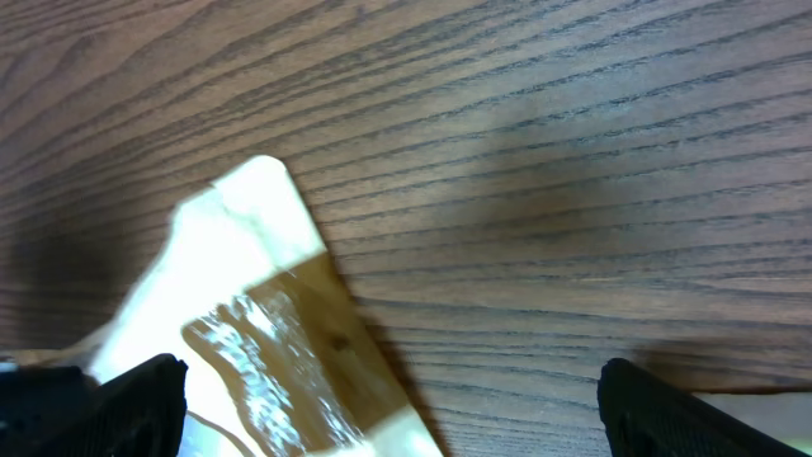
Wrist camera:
Input: Depth of the PanTree pouch from the viewer (metres)?
Output: 0.164 m.
Input: Operator check: the PanTree pouch left or right of TCP?
Output: Left.
